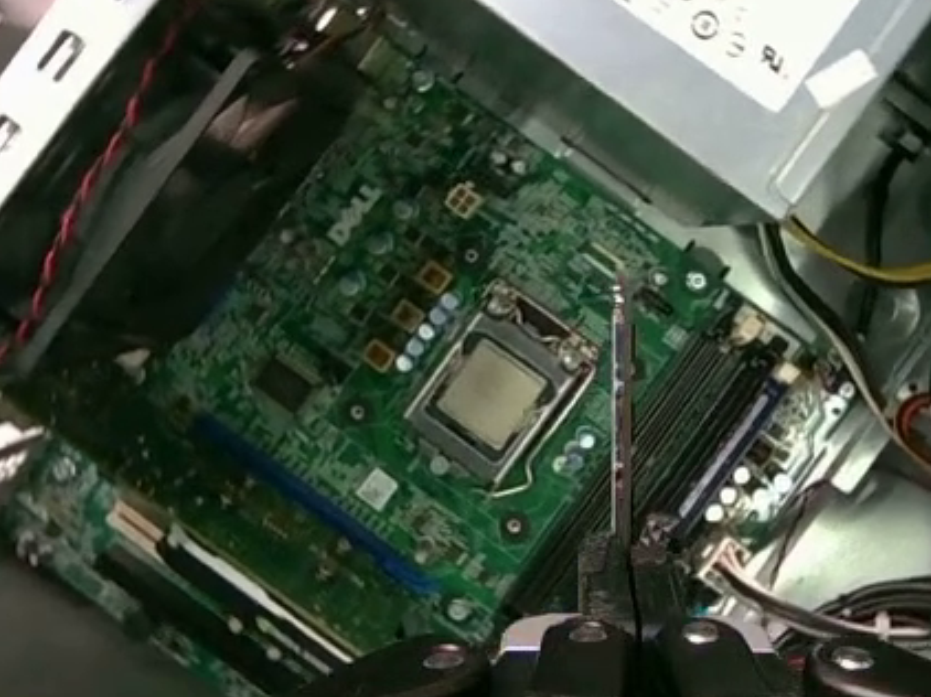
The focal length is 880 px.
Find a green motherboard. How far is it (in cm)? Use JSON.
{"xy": [378, 429], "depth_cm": 34.0}
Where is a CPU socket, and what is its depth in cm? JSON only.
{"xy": [519, 367], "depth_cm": 33.6}
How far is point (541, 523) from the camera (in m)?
0.342
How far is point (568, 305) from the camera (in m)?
0.342
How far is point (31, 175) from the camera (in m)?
0.188
